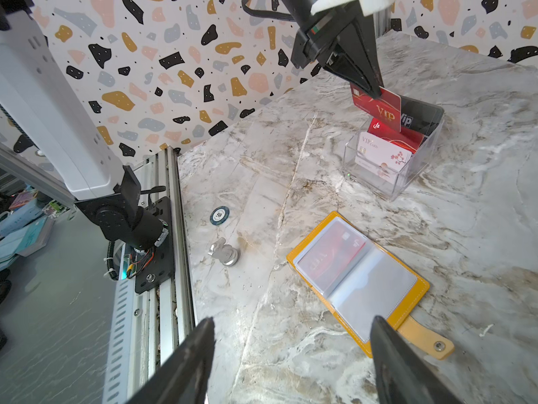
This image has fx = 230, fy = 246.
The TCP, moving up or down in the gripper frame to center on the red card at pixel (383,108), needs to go 56 mm up.
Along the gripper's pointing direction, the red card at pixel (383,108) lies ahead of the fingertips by 232 mm.
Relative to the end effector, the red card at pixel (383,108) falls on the right.
